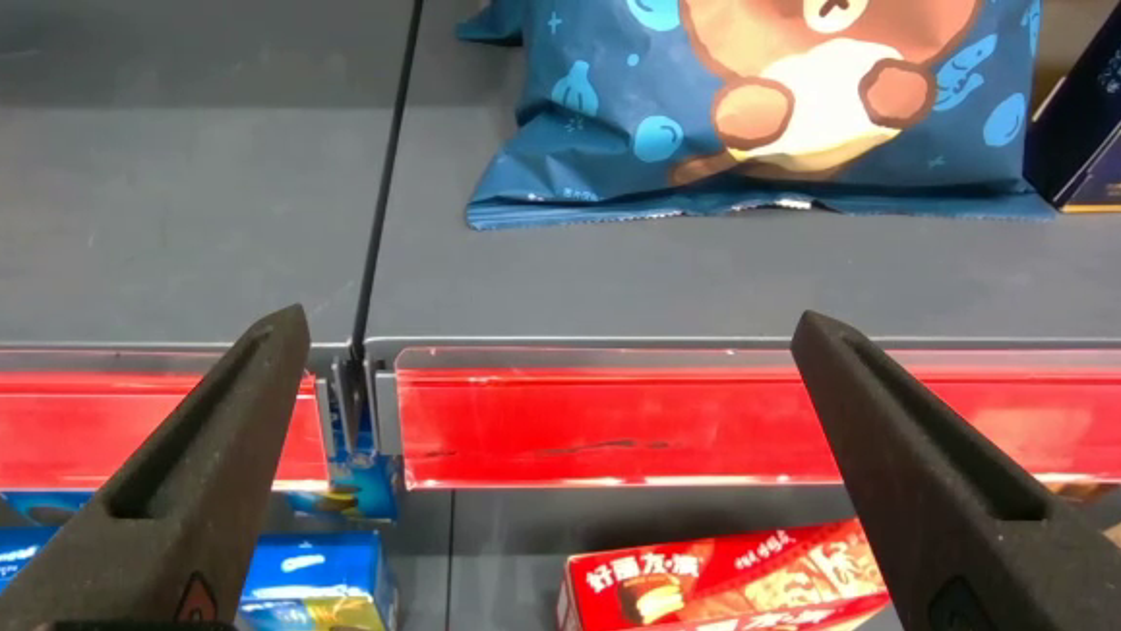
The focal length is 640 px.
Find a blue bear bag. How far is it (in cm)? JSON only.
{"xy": [709, 107], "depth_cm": 19.3}
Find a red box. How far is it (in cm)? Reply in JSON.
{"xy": [688, 600], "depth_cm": 44.8}
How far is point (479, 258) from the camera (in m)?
0.214
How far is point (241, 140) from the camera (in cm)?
26.4
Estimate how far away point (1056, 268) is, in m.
0.215
